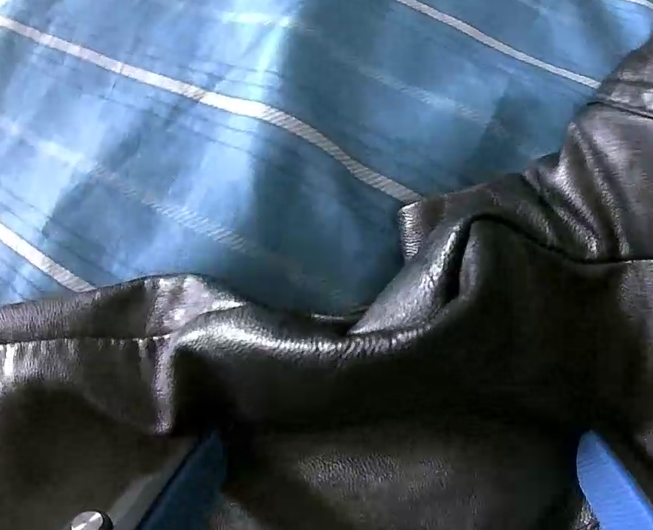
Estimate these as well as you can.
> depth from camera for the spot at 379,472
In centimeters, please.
Approx. 9.6 cm
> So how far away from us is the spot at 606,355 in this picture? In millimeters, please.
Approx. 90 mm
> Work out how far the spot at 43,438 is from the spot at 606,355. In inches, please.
Approx. 5.5 in
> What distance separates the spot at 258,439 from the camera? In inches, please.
Approx. 4.0 in
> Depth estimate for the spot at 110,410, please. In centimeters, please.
Approx. 9.7 cm
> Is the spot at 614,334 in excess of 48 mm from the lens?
Yes
